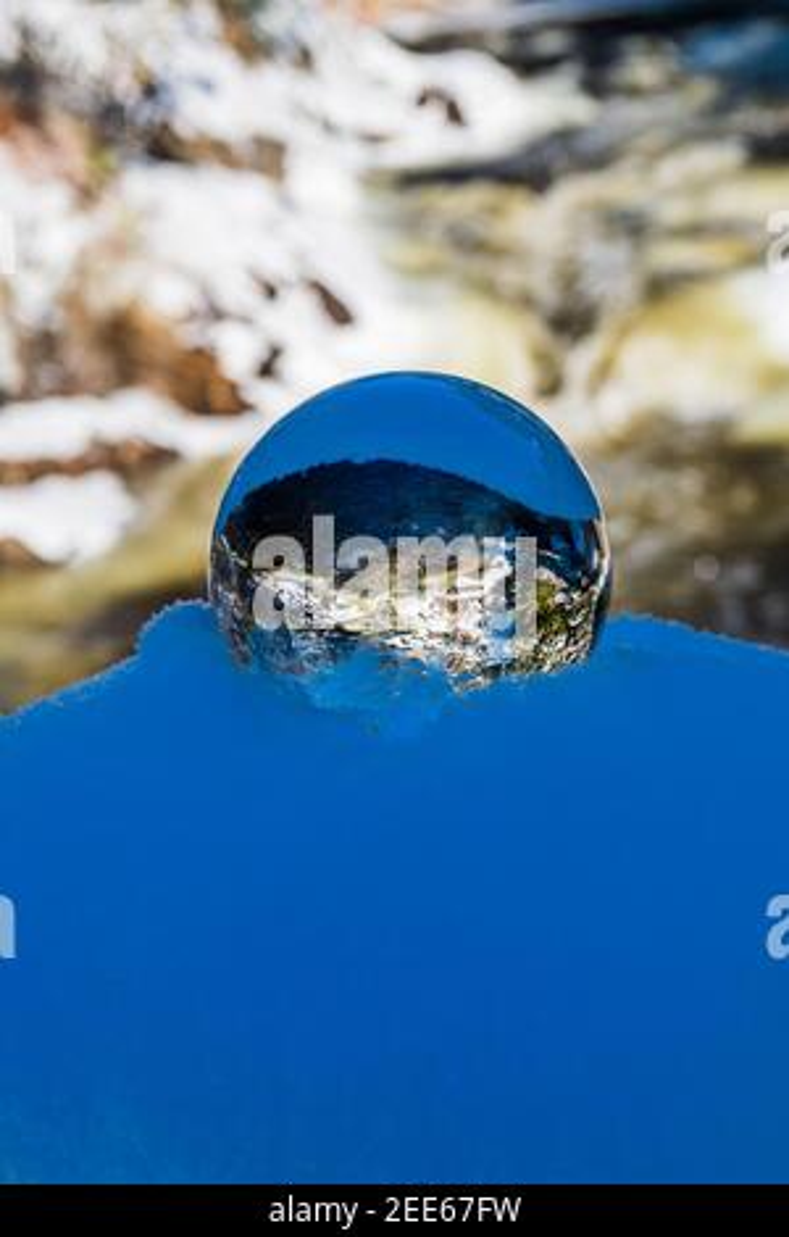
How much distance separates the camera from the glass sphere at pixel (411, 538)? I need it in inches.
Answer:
It's 20.1 inches away.
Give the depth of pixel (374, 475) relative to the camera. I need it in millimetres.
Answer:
517 millimetres, roughly.
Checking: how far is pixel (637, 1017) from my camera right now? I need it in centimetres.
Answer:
The camera is 46.3 centimetres from pixel (637, 1017).
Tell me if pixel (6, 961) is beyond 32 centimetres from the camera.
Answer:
yes
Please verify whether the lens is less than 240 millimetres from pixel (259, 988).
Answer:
no
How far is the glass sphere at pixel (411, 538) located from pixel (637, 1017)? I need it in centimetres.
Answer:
I get 10.7 centimetres.
